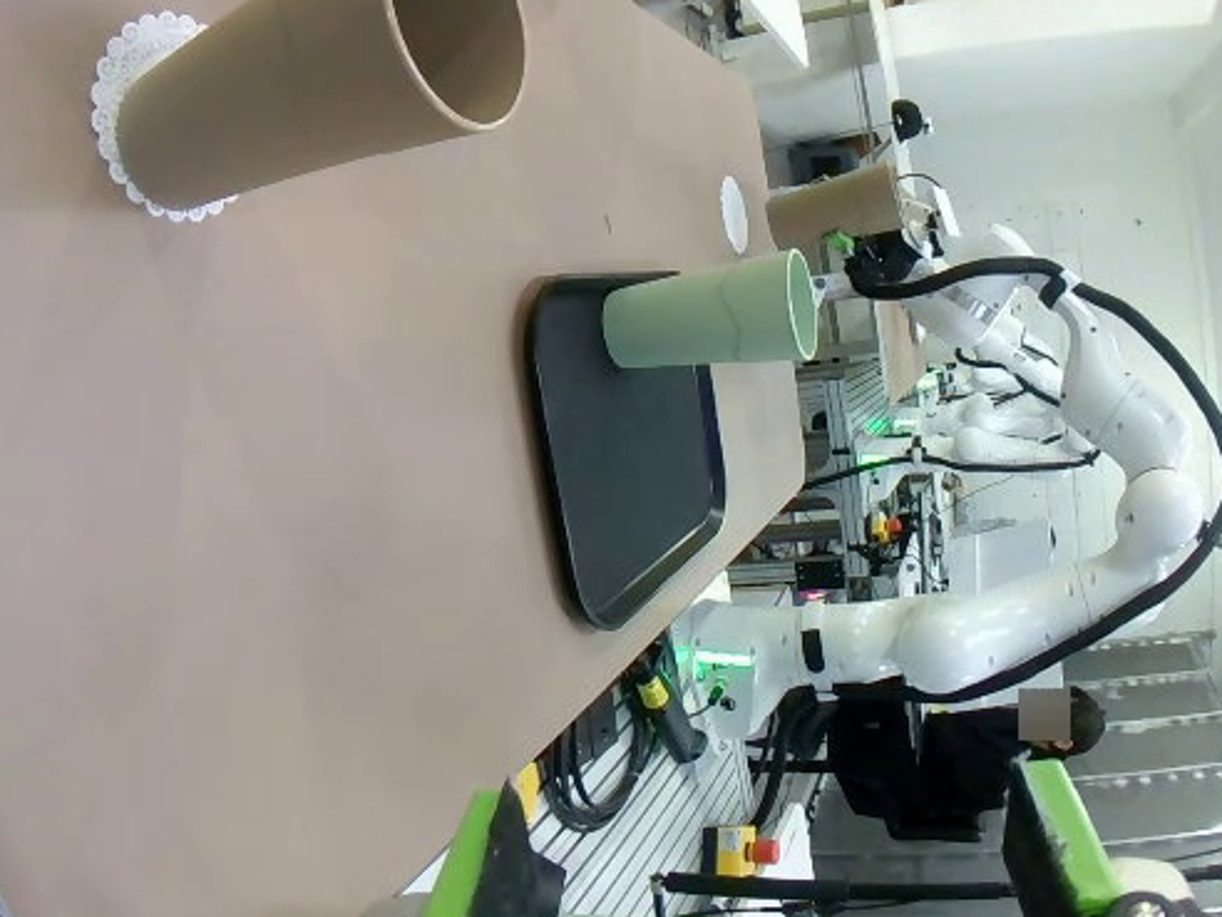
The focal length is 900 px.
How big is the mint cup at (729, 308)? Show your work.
Physical size ≈ 17.0 cm
Opposite edges: (603, 313), (814, 305)
Size in pixels = sqrt((814 - 603)^2 + (313 - 305)^2) = 211 px
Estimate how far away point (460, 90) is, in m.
0.305
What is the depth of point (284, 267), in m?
0.385
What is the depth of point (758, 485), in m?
1.086
